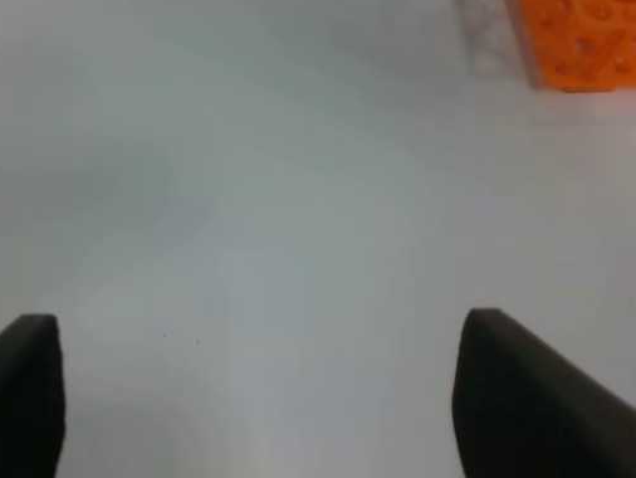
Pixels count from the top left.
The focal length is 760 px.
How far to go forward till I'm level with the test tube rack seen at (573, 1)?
31.6 cm
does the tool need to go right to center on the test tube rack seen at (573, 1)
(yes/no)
yes
